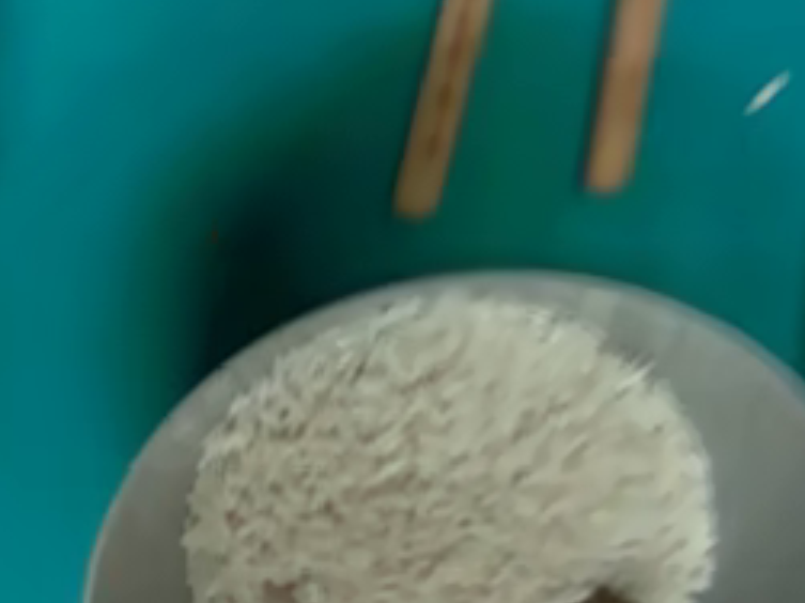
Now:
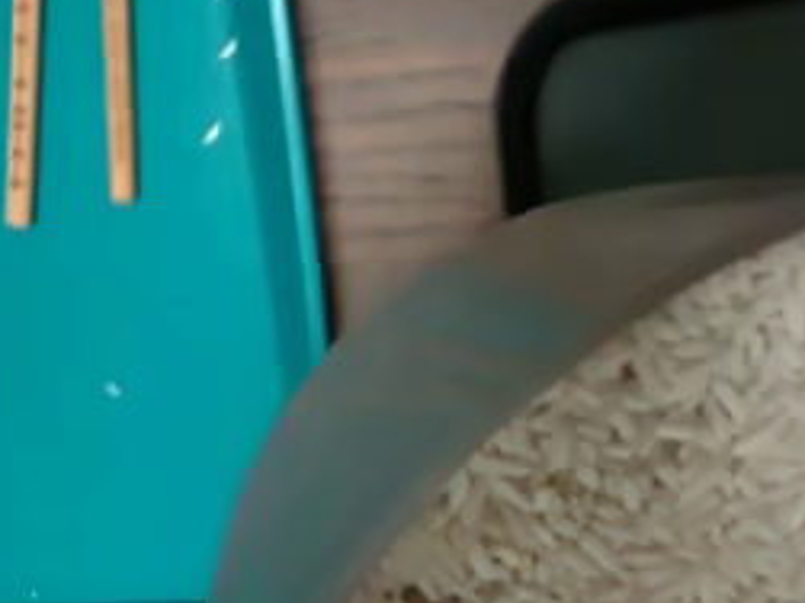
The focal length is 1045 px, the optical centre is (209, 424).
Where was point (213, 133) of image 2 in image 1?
[770, 90]
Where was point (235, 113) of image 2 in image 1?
out of view
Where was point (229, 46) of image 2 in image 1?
out of view
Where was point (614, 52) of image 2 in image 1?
out of view
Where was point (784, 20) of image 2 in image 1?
out of view
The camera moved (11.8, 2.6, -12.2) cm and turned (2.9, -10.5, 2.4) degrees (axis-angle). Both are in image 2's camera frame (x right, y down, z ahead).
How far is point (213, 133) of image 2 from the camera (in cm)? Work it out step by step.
In image 1: (770, 90)
Lens distortion: small
Without the rotation = (770, 90) rotated by (-2.9, 10.5, -2.4) degrees = (1018, 80)
Shift in x = 1018 - 213 = 805 px
Pixels from centre = 1018 - 209 = 809 px
Depth = (focal length × move right - pixels from centre × move ahead) / shift = (1045 × 11.8 - 809 × (-12.2)) / 805 = (12331 - (-9869.8)) / 805 = 22200.8 / 805 = 27.6 cm
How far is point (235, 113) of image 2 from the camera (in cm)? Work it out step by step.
In image 1: out of view, so can't triangulate
Depth by eye ≈ 27.1 cm
